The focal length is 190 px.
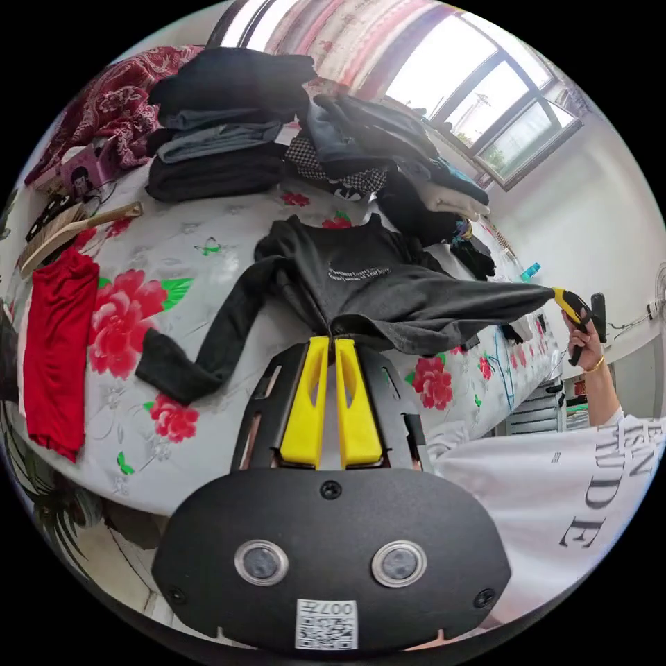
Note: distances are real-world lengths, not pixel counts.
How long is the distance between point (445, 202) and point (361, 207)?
285 mm

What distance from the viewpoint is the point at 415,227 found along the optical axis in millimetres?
554

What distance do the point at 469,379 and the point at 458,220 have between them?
521 millimetres

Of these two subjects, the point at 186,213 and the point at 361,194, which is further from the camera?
the point at 361,194

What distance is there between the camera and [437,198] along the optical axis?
18.77 inches

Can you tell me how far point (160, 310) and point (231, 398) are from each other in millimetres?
193

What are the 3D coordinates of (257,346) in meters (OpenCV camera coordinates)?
(-0.123, 0.014, 0.294)

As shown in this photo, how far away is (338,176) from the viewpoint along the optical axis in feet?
1.31

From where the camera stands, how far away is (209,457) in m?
0.21

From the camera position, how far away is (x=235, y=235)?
0.34 metres

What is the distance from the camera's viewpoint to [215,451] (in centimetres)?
21.4

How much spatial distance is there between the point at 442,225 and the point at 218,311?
2.255 ft

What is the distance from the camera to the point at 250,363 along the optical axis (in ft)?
0.92

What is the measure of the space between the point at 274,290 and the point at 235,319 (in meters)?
0.09

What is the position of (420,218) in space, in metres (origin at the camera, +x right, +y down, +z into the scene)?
(0.279, -0.393, 0.537)

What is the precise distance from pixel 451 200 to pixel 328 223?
426 mm

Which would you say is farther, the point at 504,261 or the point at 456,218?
the point at 504,261

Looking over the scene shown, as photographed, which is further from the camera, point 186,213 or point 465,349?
point 465,349

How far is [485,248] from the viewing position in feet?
2.54

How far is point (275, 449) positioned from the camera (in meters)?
0.06

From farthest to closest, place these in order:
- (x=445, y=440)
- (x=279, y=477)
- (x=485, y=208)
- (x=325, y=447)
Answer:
(x=485, y=208) → (x=445, y=440) → (x=325, y=447) → (x=279, y=477)

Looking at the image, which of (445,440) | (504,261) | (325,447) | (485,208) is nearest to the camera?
(325,447)

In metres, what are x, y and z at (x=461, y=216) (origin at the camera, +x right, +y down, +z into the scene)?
(0.439, -0.422, 0.514)
